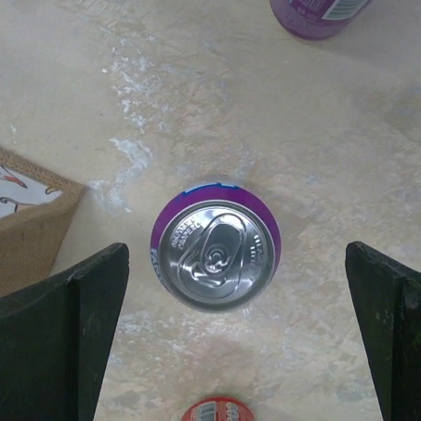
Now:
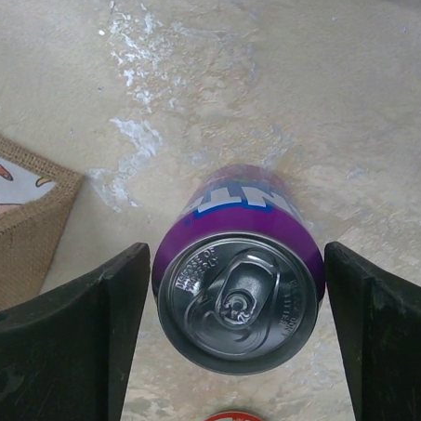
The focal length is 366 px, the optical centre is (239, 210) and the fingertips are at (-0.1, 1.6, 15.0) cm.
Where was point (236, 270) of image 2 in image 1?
[215, 229]
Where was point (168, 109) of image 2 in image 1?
[158, 130]
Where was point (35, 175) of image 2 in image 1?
[44, 185]
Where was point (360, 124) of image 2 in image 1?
[311, 140]
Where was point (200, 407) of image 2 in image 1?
[185, 396]
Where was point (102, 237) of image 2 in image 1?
[99, 239]
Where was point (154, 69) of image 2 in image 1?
[147, 99]
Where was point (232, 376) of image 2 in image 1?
[214, 363]
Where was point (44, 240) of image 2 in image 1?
[49, 241]
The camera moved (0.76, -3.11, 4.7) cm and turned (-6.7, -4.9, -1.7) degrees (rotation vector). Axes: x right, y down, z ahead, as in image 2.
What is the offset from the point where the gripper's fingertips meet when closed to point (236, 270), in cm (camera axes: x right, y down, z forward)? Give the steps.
Match in image 1: (215, 229)
Lens distortion: small
Corrected for the turn = (215, 229) rotated by (6.7, 4.9, 1.7) degrees = (246, 186)
Disparity in y = 186 - 270 = -84 px
Pixels from centre = 186 - 210 = -24 px
Depth = (focal length * move down - pixels from centre * move ahead) / disparity = (366 * (-3.11) - (-24) * 4.7) / (-84) = (-1138.26 - (-112.8)) / (-84) = -1025.46 / (-84) = 12.2 cm
Right of the camera = (x - centre x) * depth / focal length = (236 - 239) * 12.2 / 366 = -0.1 cm
Down from the camera = (y - centre y) * depth / focal length = (270 - 210) * 12.2 / 366 = 2.0 cm
From the fingertips = (right, down, depth) - fingertips = (-0.1, 2.0, 12.2) - (-0.1, 1.6, 15.0) = (0.0, 0.4, -2.8) cm
Would the fingertips close on that exact spot? maybe
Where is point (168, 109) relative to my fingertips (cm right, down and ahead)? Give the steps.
Match in image 1: (158, 130)
Lens distortion: small
Corrected for the turn = (158, 130) rotated by (6.7, 4.9, 1.7) degrees = (191, 83)
Disparity in y = 83 - 109 = -26 px
Pixels from centre = 83 - 210 = -127 px
Depth = (focal length * move down - pixels from centre * move ahead) / disparity = (366 * (-3.11) - (-127) * 4.7) / (-26) = (-1138.26 - (-596.9)) / (-26) = -541.36 / (-26) = 20.8 cm
Right of the camera = (x - centre x) * depth / focal length = (168 - 239) * 20.8 / 366 = -4.0 cm
Down from the camera = (y - centre y) * depth / focal length = (109 - 210) * 20.8 / 366 = -5.7 cm
From the fingertips = (right, down, depth) - fingertips = (-4.0, -5.7, 20.8) - (-0.1, 1.6, 15.0) = (-3.9, -7.3, 5.8) cm
Would the fingertips close on that exact spot? no
